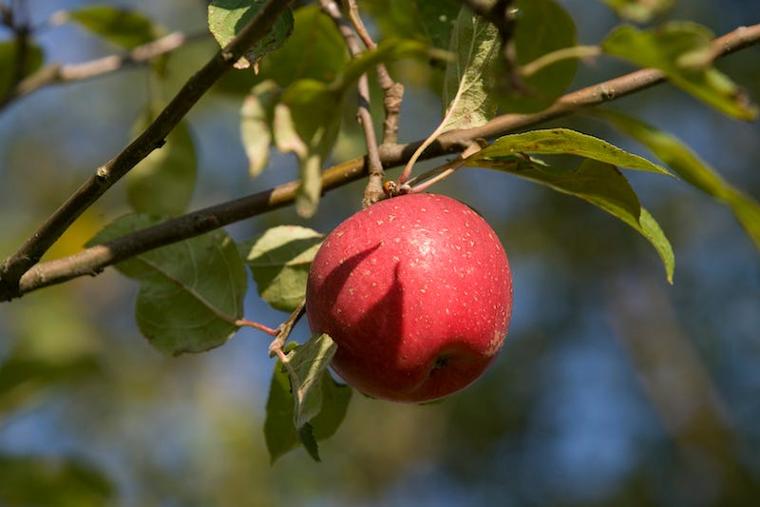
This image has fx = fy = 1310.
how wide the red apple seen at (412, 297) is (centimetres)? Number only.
6.8
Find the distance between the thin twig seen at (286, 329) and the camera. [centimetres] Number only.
45.2
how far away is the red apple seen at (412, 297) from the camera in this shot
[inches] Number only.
16.6
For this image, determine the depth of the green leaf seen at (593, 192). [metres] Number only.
0.441
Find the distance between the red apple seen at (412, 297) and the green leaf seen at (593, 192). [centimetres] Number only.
7.3
